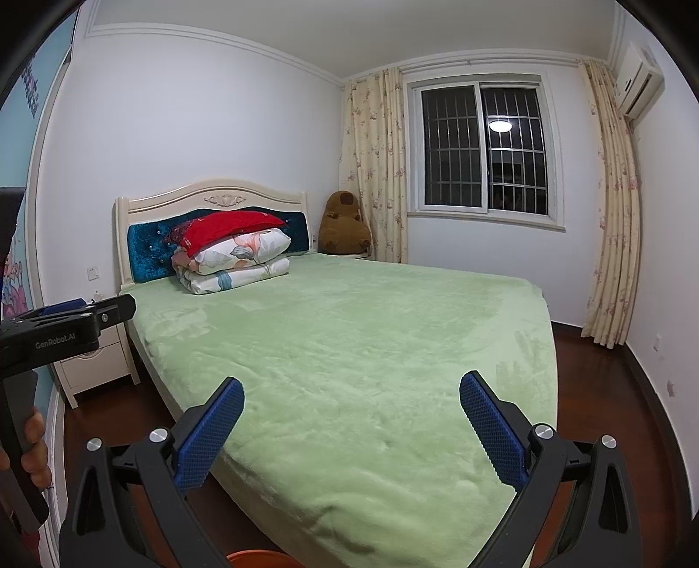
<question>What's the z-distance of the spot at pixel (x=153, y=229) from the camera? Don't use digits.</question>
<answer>one hundred thirty-five centimetres</answer>
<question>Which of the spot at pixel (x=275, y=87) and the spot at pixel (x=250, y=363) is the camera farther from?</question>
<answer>the spot at pixel (x=275, y=87)</answer>
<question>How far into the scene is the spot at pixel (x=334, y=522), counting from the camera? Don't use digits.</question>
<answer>twenty-two centimetres</answer>
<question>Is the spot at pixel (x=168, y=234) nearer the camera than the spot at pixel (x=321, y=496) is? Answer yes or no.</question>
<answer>no</answer>
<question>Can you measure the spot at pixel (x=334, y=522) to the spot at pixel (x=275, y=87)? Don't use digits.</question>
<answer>two hundred ninety-one centimetres</answer>
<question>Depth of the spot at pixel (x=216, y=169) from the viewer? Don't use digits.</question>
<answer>one hundred sixty-eight centimetres</answer>
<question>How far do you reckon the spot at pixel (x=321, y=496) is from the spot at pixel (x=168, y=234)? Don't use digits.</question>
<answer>one hundred eighty centimetres</answer>
